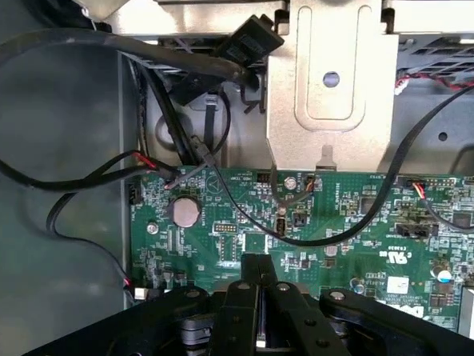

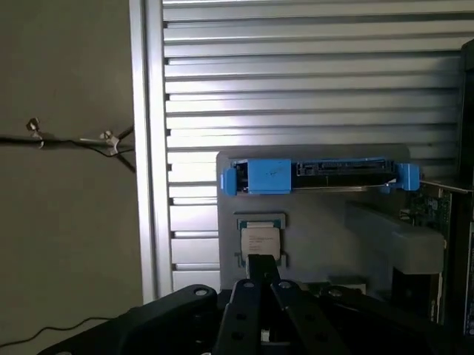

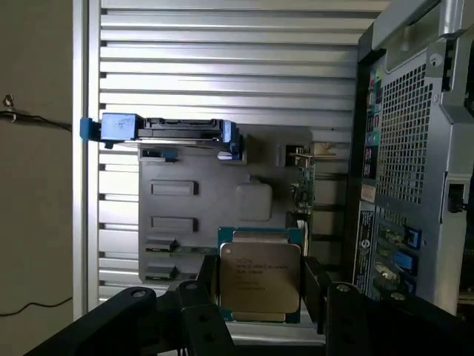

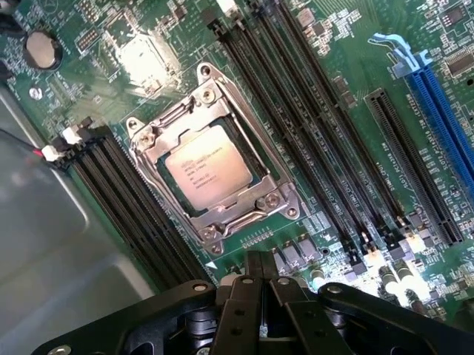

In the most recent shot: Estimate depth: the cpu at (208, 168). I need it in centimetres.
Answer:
About 17 centimetres
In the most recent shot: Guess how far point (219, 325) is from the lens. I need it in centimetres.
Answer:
About 8 centimetres
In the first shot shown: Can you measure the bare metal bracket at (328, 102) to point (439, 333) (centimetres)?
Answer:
About 8 centimetres
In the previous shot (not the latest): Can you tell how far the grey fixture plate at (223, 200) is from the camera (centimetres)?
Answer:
About 36 centimetres
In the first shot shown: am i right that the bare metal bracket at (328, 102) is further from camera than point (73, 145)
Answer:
No
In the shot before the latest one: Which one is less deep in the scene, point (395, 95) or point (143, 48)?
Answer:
Point (395, 95)
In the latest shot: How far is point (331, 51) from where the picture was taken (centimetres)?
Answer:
About 15 centimetres
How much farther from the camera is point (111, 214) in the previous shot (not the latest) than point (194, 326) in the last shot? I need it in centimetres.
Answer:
28 centimetres
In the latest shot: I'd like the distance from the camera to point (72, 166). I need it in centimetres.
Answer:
About 19 centimetres
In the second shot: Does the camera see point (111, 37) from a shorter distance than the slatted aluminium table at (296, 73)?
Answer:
No
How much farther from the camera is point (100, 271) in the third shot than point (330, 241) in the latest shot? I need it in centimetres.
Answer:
21 centimetres
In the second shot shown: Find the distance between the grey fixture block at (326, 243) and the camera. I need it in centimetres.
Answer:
About 33 centimetres
